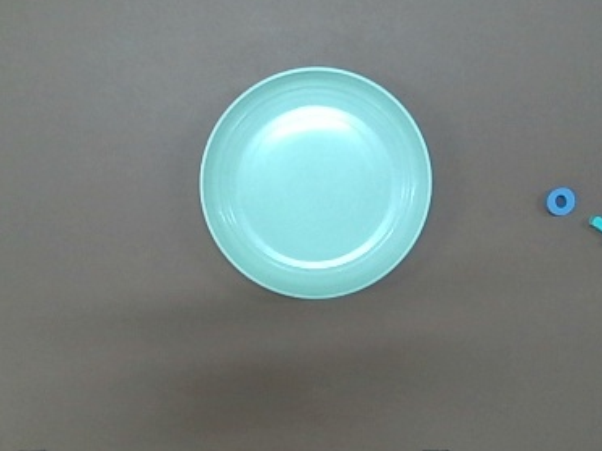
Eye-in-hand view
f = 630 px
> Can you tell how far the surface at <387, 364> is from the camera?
58.2 centimetres
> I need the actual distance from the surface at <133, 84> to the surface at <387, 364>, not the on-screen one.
34.1 centimetres
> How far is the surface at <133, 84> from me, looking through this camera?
54.4 centimetres
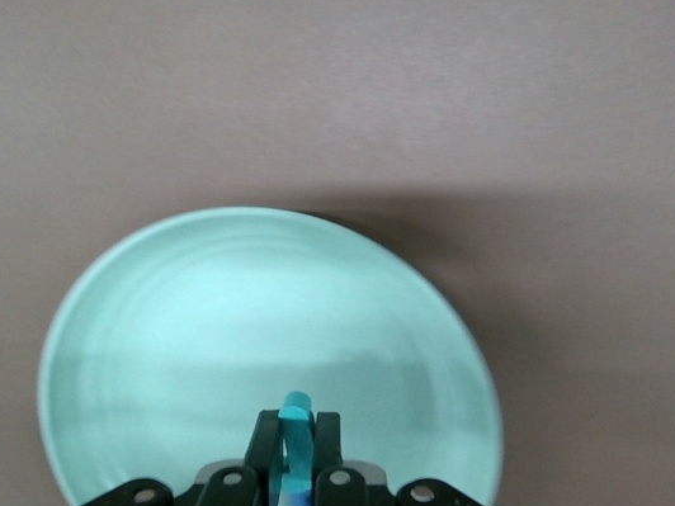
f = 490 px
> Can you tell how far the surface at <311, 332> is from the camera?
21.5 centimetres
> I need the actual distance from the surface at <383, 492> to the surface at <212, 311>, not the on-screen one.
12.3 centimetres
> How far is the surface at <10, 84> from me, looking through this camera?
21.0 centimetres
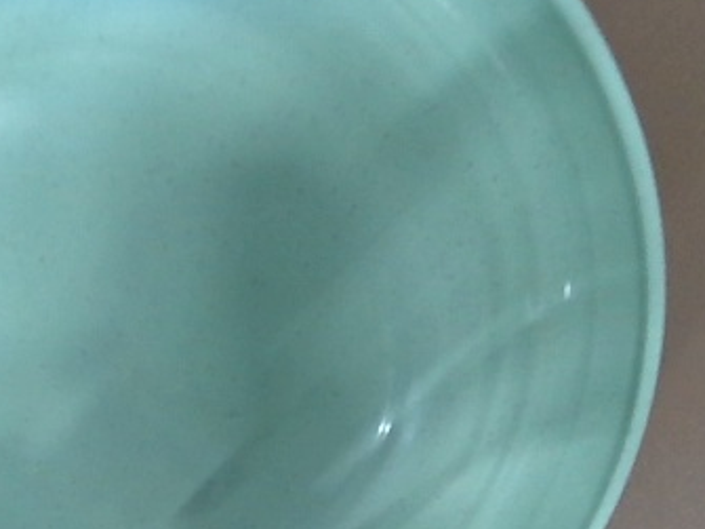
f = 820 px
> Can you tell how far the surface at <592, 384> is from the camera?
15.9 centimetres
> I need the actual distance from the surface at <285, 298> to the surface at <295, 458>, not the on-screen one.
3.5 centimetres
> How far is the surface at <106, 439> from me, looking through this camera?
15.1 centimetres
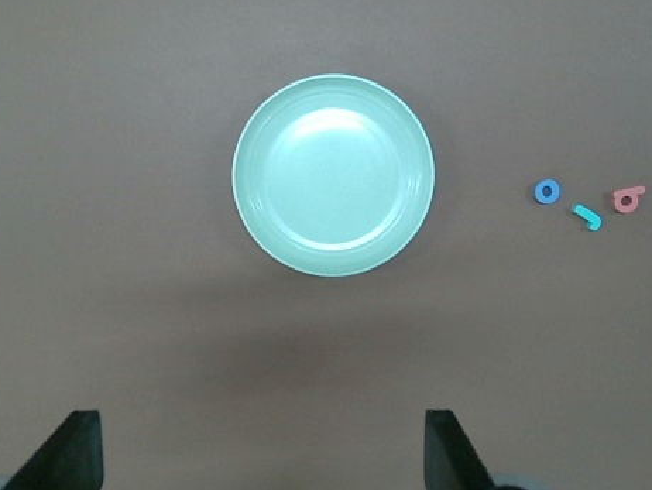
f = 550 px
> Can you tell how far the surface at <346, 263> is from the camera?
55.5 centimetres
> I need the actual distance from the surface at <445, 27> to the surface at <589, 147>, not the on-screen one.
19.1 centimetres
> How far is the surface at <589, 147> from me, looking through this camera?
56.3 centimetres
